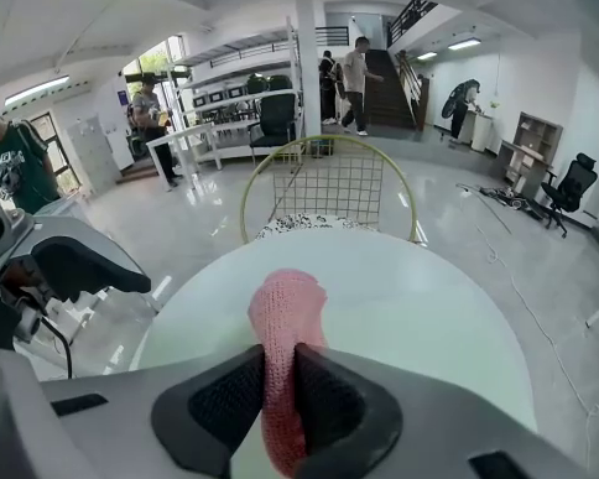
> Tell me the distance between the surface at (121, 161) and the pink cloth at (287, 298). A rough figure will do.
5.6 m
> Depth ordering question: the pink cloth at (287, 298) in front of the surface at (121, 161) relative to the camera? (yes/no)
yes
> the camera and the surface at (274, 264) less than 0.14 m apart? (yes/no)
no
> Depth estimate for the surface at (118, 197), please. A rough figure will do.
2.6 m
> Give the 3D distance separating the surface at (191, 220) and the surface at (211, 151). A rough figure will do.
1.9 m
> how far away is the surface at (386, 203) from the camera in this shot
A rough figure will do.
1.7 m
